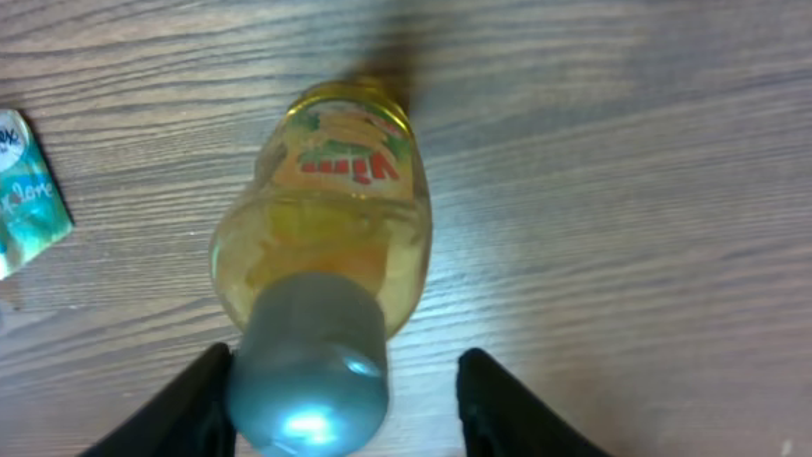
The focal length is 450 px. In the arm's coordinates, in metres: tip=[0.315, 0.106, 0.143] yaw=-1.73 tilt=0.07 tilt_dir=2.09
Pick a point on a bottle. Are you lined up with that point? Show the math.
Bottle: at (326, 227)
Going straight down, the gripper lands at: (359, 369)
Gap right in the picture ≈ -0.010 m
Gap up in the picture ≈ 0.022 m
Picture right, in the arm's axes = (cos(yaw), sin(yaw)) = (cos(-1.73), sin(-1.73)) = (-0.159, -0.987)
Picture up, in the arm's axes = (-sin(yaw), cos(yaw)) = (0.987, -0.159)
Move = gap right · picture right + gap up · picture up = -0.010 · (-0.159, -0.987) + 0.022 · (0.987, -0.159) = (0.023, 0.006) m
Goal = tip + move = (0.315, 0.106) + (0.023, 0.006) = (0.338, 0.112) m
Distance to move = √(0.023² + 0.006²) = 0.024 m
Lined up (within 0.02 m)? 0.024 ≥ 0.02, so no
